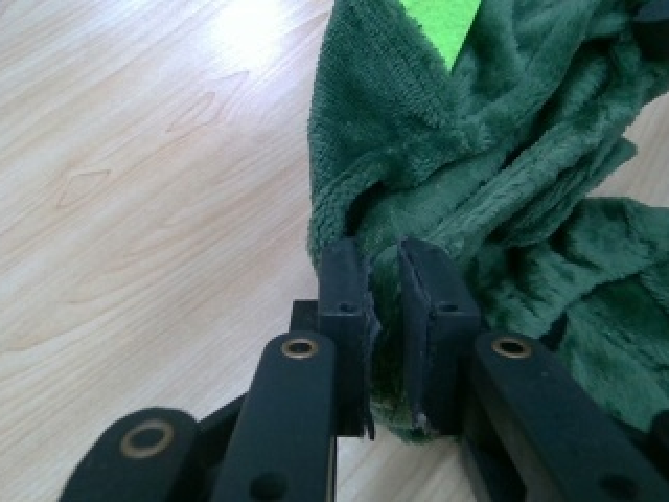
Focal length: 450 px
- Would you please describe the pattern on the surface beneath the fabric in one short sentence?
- It has a pale wood-grain pattern.
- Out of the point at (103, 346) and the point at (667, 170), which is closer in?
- the point at (103, 346)
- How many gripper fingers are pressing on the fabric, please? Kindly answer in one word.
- Two
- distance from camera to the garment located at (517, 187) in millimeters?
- 108 millimetres
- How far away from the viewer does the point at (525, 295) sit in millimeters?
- 168 millimetres
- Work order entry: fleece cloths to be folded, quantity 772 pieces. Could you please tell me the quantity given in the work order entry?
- 772 pieces
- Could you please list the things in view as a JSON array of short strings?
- ["black gripper", "dark green fuzzy cloth", "bright green item", "light wood-grain surface"]
